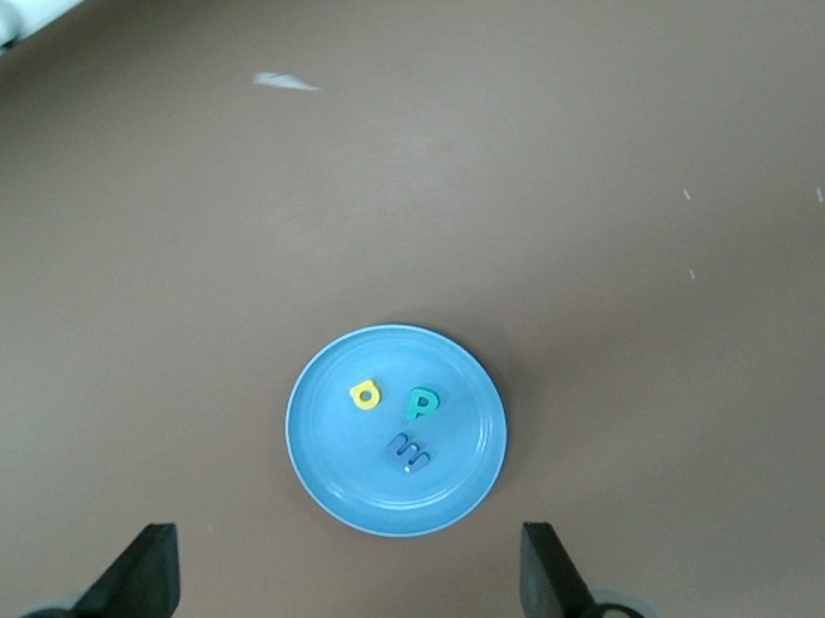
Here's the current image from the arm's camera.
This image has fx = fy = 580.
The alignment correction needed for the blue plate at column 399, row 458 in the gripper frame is 0.8 inches right and 3.9 inches down.
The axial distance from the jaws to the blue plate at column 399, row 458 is 14.2 inches.
